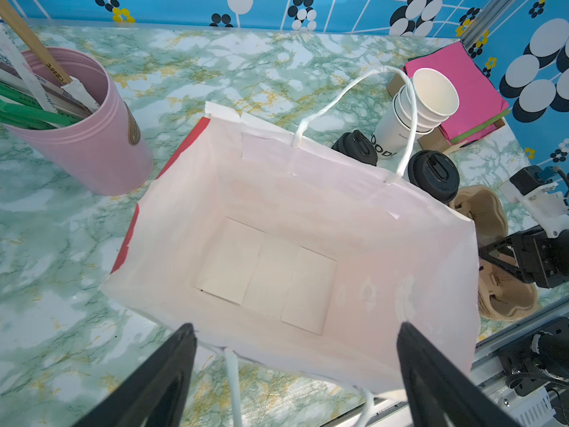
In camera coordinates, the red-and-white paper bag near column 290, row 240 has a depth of 40 cm.
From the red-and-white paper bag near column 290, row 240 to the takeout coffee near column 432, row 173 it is 25 cm.
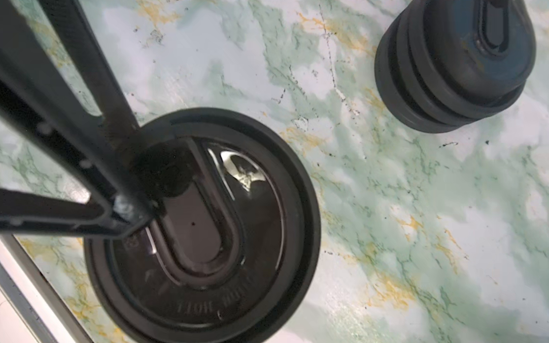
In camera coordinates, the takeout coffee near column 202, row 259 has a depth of 11 cm.
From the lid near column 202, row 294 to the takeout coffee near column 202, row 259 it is 1 cm.
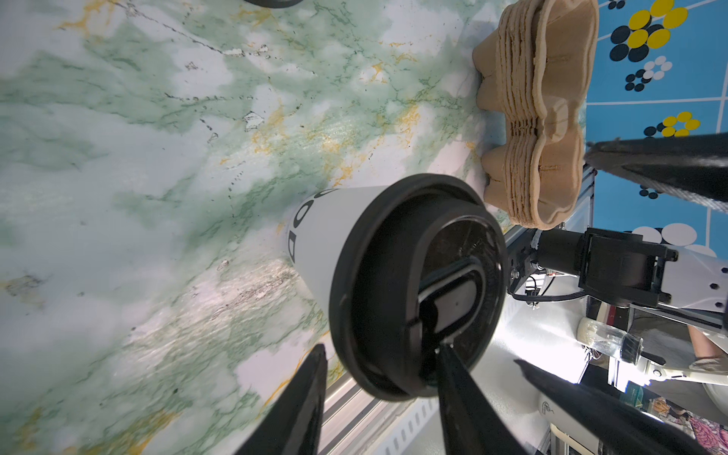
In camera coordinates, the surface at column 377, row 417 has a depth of 25 cm.
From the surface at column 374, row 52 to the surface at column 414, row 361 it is 20 cm.
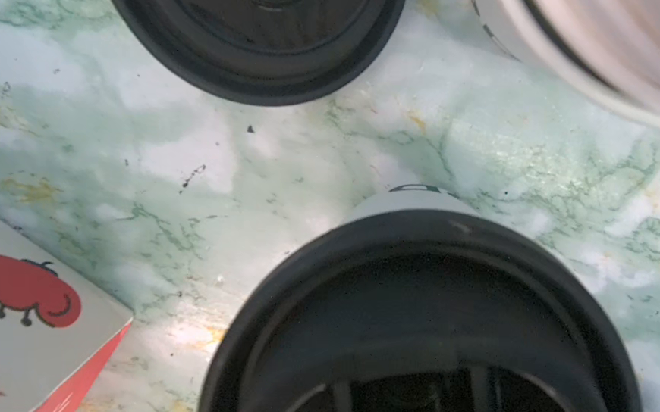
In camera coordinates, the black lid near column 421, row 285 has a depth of 9 cm.
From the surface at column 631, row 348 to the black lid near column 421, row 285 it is 16 cm.
